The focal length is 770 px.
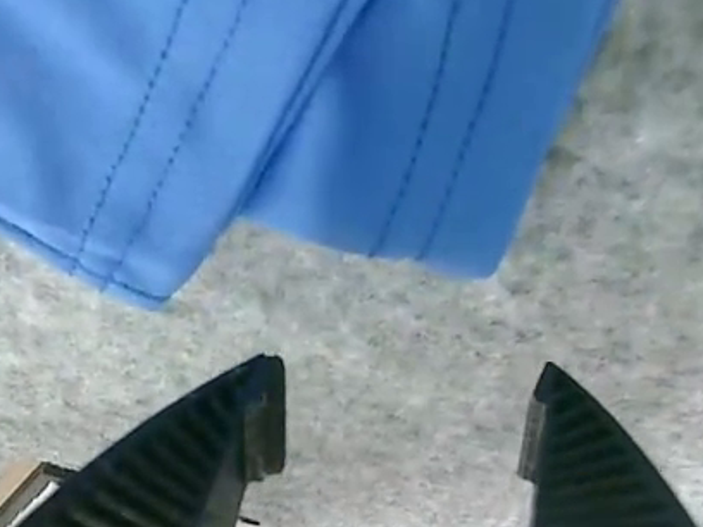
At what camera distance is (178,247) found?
0.435 feet

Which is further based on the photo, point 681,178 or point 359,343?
point 359,343

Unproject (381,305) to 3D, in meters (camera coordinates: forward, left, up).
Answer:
(0.149, -0.006, -0.008)

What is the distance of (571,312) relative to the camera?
0.142 metres

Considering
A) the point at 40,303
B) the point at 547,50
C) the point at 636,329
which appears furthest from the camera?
the point at 40,303

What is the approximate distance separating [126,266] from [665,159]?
8.9 cm

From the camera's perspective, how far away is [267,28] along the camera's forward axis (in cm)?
10.5

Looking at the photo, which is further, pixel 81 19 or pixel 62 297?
pixel 62 297

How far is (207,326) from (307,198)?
0.164 ft

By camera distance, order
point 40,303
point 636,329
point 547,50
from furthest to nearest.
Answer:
point 40,303
point 636,329
point 547,50

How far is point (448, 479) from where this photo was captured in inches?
7.55

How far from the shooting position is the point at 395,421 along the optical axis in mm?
177

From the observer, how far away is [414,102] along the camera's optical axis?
112 millimetres

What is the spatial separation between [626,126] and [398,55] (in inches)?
1.36

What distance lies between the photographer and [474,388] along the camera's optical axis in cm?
16.3

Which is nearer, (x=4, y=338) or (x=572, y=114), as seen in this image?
(x=572, y=114)

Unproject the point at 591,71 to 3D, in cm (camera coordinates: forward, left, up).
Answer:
(10.7, -3.3, 2.6)

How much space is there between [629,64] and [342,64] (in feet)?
0.128

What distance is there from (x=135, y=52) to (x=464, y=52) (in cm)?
4.7

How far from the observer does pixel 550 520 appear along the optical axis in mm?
92

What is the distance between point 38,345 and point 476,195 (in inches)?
4.40

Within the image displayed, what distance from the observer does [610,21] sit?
0.332 feet

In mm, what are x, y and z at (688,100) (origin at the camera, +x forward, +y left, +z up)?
(109, -46, 23)
